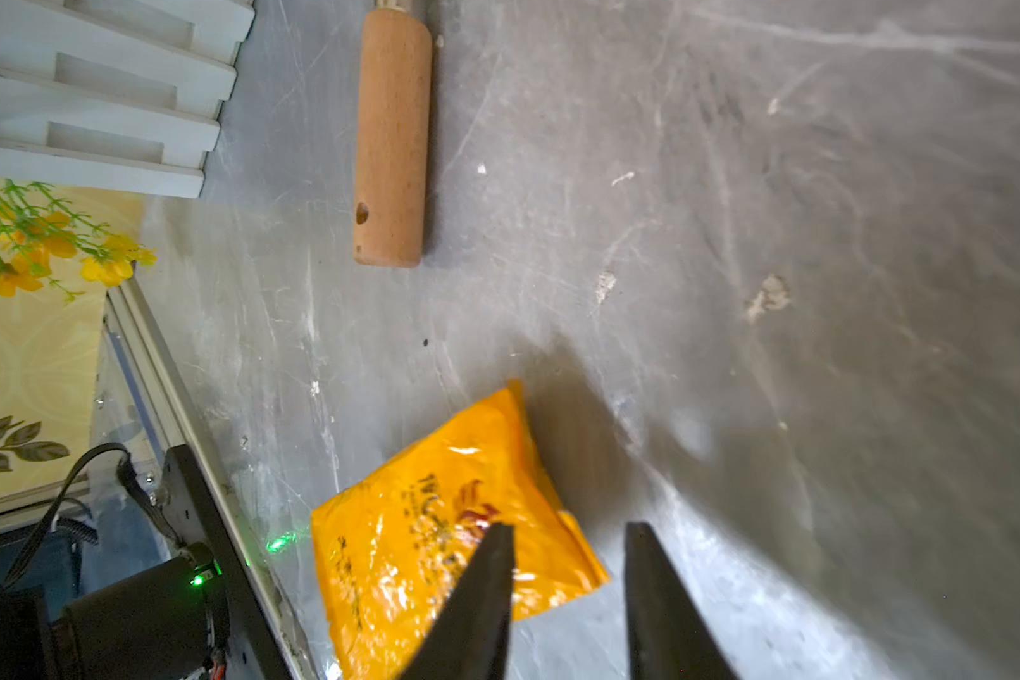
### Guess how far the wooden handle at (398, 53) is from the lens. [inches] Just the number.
5.7

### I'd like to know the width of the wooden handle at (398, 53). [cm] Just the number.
2.4

